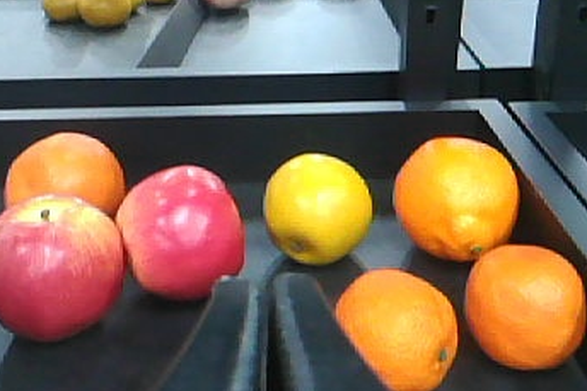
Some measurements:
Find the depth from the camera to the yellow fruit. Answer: About 0.619 m
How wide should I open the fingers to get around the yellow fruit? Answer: About 0.083 m
